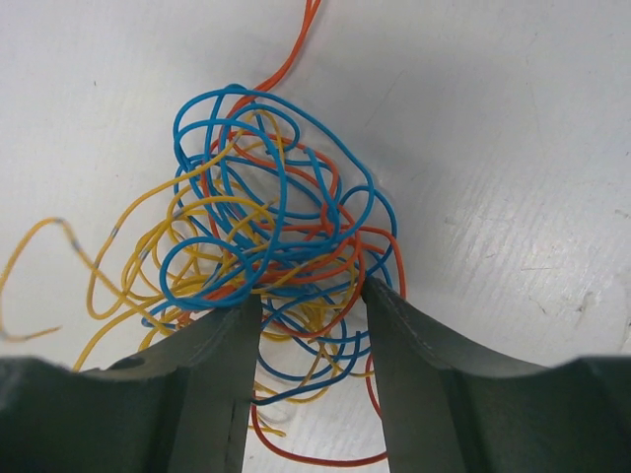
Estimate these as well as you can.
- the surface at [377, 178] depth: 15 cm.
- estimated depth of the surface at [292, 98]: 15 cm.
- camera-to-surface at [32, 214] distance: 19 cm.
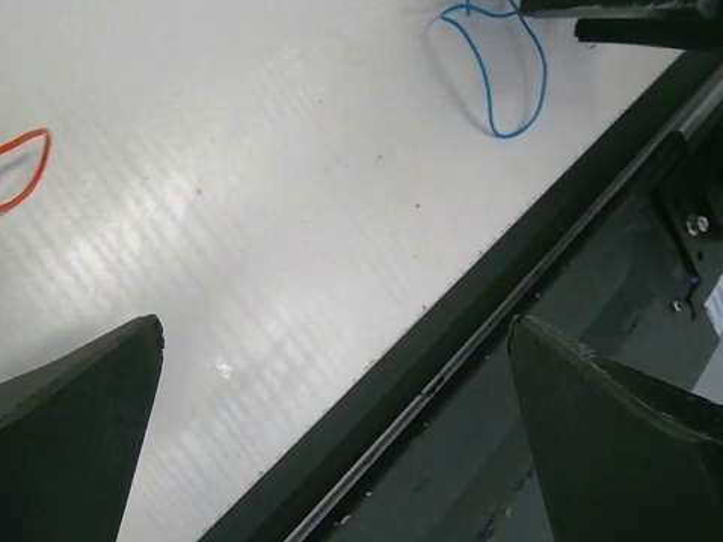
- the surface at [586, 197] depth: 35 cm.
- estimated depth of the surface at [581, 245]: 34 cm.
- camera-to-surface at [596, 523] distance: 10 cm.
